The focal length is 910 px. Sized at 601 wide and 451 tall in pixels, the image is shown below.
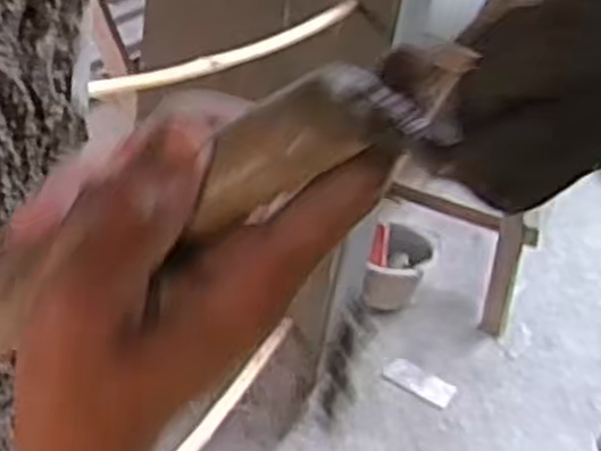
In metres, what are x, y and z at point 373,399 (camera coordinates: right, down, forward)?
(0.150, 0.393, 2.181)

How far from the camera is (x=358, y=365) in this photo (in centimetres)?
217.7

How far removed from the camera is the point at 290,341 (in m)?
1.877

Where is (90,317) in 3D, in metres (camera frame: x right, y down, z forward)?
(-0.059, 0.026, 0.250)

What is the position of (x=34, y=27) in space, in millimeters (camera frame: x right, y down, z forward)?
(-214, -159, 694)

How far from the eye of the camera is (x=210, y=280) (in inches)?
10.33

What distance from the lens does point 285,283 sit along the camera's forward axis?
0.265 meters

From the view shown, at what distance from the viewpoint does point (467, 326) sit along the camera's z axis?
2401 mm

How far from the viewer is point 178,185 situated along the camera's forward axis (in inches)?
10.05

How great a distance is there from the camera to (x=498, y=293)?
239.7 cm

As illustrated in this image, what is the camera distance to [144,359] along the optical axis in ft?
0.834

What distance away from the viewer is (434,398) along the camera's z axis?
2.279 metres
